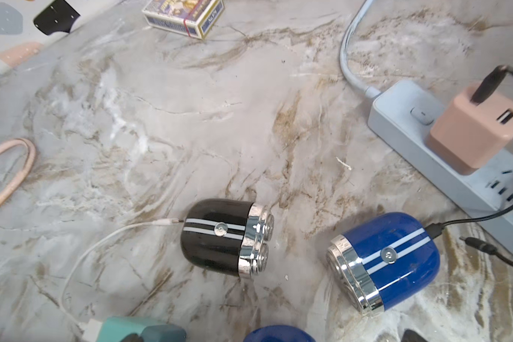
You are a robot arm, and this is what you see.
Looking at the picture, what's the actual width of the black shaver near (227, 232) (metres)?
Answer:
My estimate is 0.066 m.
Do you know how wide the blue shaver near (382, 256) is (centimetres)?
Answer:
I'd say 6.8 cm.
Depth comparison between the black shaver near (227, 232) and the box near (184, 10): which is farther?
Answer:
The box is more distant.
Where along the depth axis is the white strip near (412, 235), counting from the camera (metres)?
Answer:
0.176 m or so.
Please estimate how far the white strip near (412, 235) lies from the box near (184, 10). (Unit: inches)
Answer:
Roughly 13.6 in in a straight line.
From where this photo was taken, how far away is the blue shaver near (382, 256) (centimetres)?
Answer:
I'd say 17.0 cm.
